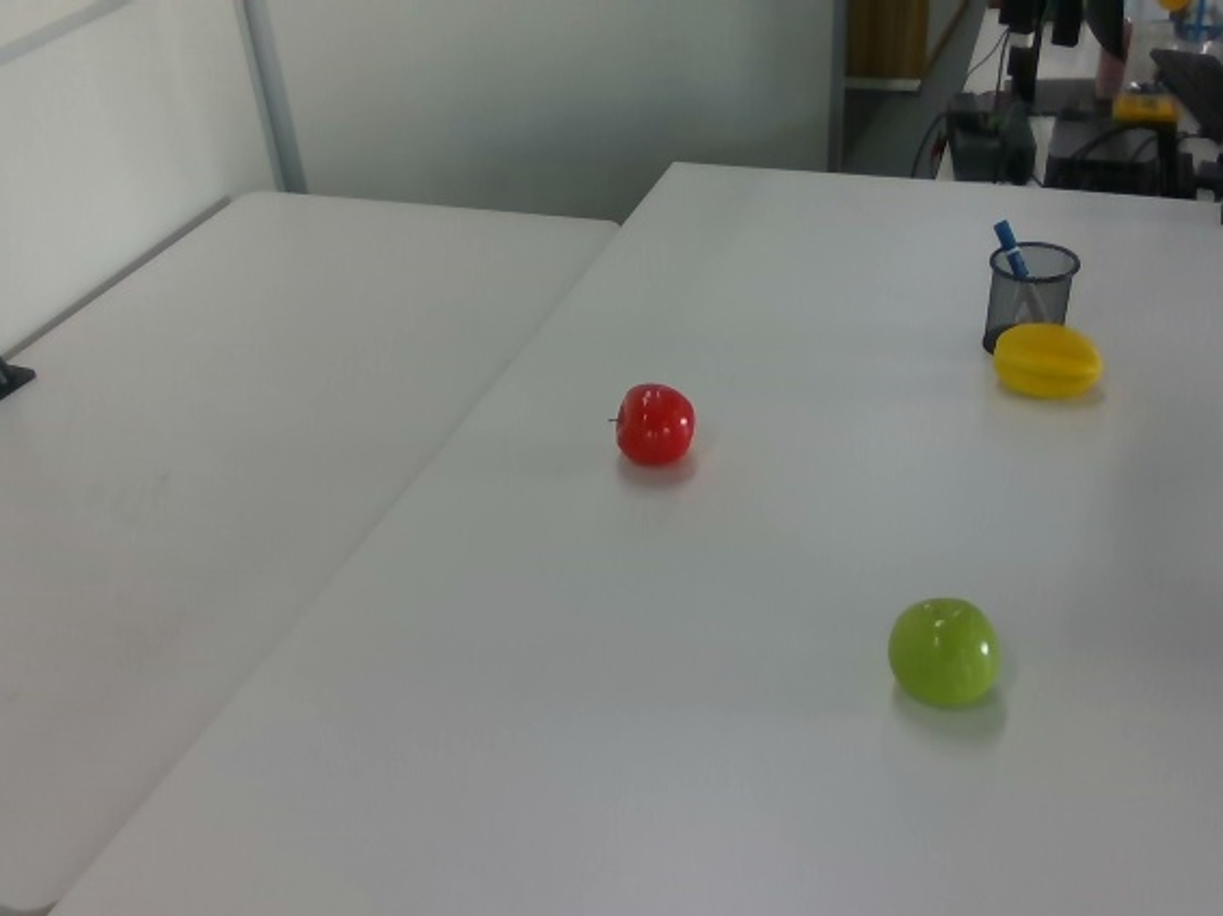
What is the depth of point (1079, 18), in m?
1.107
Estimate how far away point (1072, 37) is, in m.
1.118
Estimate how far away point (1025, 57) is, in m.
1.050
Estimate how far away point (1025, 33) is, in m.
1.039
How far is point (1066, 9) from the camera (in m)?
1.110
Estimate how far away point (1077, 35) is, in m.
1.115
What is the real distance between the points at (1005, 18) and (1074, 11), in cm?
12.1
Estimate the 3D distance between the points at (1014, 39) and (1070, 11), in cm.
10.0
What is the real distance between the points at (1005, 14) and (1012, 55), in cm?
4.0
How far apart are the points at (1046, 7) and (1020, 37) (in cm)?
2.8
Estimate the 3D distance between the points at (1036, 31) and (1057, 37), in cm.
10.6
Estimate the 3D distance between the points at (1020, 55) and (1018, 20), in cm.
3.6
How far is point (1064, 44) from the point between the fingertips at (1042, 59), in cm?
4.4
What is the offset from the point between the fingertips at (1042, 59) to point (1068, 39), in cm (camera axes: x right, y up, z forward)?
3.0, 2.4, 2.2
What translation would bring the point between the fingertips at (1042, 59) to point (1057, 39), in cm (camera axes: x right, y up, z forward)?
2.2, 2.6, 2.8
